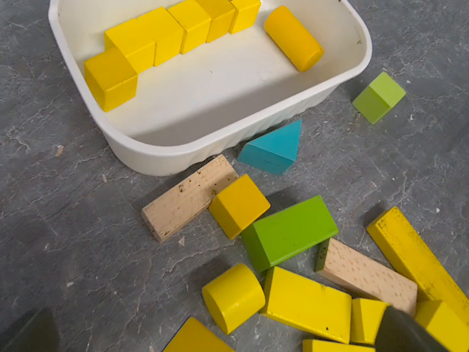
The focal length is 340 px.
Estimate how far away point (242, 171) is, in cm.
28.0
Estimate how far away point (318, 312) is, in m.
0.23
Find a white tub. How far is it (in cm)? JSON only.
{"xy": [230, 88], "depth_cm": 31.2}
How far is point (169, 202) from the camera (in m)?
0.24
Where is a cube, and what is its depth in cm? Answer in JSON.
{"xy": [378, 98], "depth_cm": 32.0}
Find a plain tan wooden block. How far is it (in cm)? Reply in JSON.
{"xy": [173, 209], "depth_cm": 23.8}
